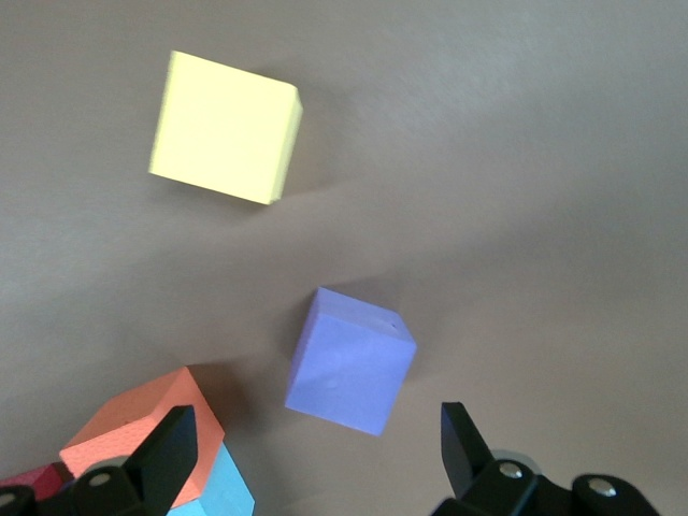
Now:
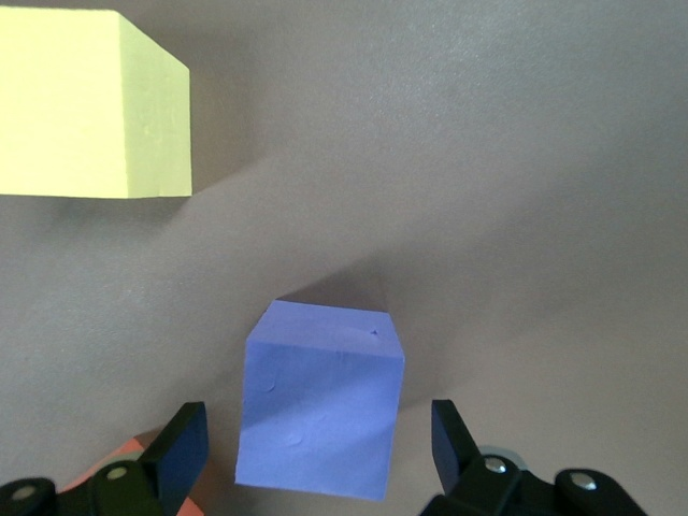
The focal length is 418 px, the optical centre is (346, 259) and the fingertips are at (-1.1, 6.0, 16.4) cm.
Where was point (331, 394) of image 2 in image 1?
[363, 360]
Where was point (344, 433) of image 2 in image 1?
[365, 387]
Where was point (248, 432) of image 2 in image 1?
[303, 374]
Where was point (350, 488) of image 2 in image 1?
[360, 424]
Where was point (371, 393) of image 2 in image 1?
[389, 365]
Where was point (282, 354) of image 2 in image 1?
[337, 327]
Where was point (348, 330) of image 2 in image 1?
[377, 320]
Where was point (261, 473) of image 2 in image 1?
[305, 403]
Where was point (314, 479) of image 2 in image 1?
[338, 414]
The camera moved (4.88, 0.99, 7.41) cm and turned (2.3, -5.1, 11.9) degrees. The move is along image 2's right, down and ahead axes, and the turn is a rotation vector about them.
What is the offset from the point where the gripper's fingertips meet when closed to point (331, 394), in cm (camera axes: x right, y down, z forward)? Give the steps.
Same point in image 1: (363, 360)
Lens distortion: small
Without the rotation = (363, 360) rotated by (-2.3, 5.1, -11.9) degrees = (423, 369)
Disparity in x = 423 - 331 = 92 px
Pixels from centre = 423 - 346 = 77 px
Depth = (focal length * move right - pixels from centre * move ahead) / disparity = (418 * 4.88 - 77 * 7.41) / 92 = (2039.84 - 570.57) / 92 = 1469.27 / 92 = 16.0 cm
Right of the camera = (x - centre x) * depth / focal length = (331 - 346) * 16.0 / 418 = -0.6 cm
Down from the camera = (y - centre y) * depth / focal length = (394 - 259) * 16.0 / 418 = 5.2 cm
Offset = (right, down, depth) - fingertips = (-0.6, 5.2, 16.0) - (-1.1, 6.0, 16.4) = (0.5, -0.8, -0.4) cm
Is that point where the fingertips would close? yes
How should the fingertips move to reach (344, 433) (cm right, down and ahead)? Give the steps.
Same point in image 1: (365, 387)
Lens distortion: small
Without the rotation = (365, 387) rotated by (-2.3, 5.1, -11.9) degrees = (431, 396)
Disparity in x = 431 - 344 = 87 px
Pixels from centre = 431 - 346 = 85 px
Depth = (focal length * move right - pixels from centre * move ahead) / disparity = (418 * 4.88 - 85 * 7.41) / 87 = (2039.84 - 629.85) / 87 = 1409.99 / 87 = 16.2 cm
Right of the camera = (x - centre x) * depth / focal length = (344 - 346) * 16.2 / 418 = -0.1 cm
Down from the camera = (y - centre y) * depth / focal length = (433 - 259) * 16.2 / 418 = 6.7 cm
Offset = (right, down, depth) - fingertips = (-0.1, 6.7, 16.2) - (-1.1, 6.0, 16.4) = (1.0, 0.7, -0.2) cm
Is that point where the fingertips would close? yes
